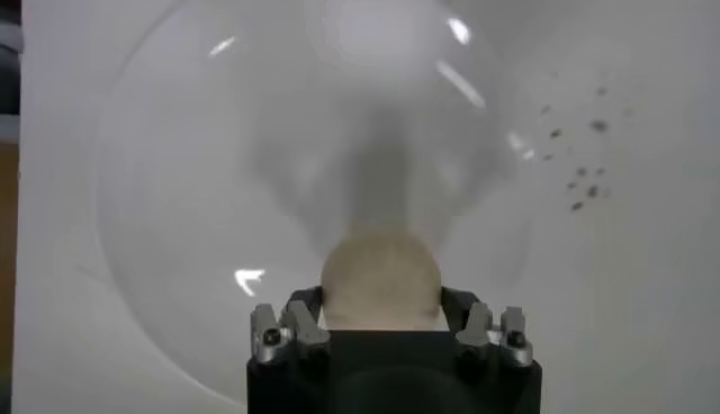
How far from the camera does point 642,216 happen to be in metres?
0.31

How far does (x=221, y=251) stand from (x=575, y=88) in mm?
310

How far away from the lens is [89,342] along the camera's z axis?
0.27m

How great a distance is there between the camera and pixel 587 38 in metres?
0.30

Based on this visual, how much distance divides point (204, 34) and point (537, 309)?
0.33 m

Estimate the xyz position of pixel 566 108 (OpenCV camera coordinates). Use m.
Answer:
(0.166, -0.082, 0.301)

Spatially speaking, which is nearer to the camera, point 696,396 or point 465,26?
point 465,26

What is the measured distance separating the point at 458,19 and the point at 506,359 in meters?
0.22

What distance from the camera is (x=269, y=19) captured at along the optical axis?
0.26 metres

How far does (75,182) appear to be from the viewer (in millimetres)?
261

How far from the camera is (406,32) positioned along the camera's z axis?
0.859ft

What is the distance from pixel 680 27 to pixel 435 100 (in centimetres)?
22.5

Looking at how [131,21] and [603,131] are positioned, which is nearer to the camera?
[131,21]

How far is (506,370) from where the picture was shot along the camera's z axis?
5.60 inches

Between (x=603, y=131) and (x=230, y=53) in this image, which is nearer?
(x=230, y=53)

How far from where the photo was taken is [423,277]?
0.23 m

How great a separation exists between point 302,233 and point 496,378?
7.03 inches

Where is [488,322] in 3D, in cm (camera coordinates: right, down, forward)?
(5.9, 5.3, 17.3)

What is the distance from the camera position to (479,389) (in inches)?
5.12

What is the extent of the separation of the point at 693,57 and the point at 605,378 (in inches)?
11.22

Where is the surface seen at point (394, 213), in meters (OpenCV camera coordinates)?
(0.023, 0.004, 0.288)
